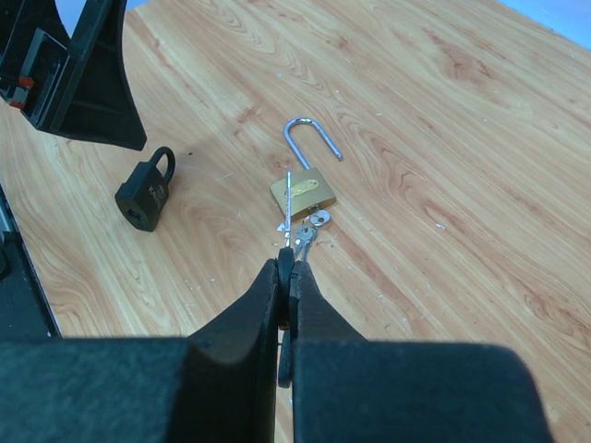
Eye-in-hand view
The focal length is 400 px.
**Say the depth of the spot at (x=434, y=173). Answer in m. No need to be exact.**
It's roughly 0.43 m from the lens.

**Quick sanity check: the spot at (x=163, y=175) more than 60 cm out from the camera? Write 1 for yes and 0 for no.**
0

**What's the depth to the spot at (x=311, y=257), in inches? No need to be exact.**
Somewhere near 15 in.

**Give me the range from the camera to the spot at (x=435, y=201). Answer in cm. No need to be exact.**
Roughly 41 cm.

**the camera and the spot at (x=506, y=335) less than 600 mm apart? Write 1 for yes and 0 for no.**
1

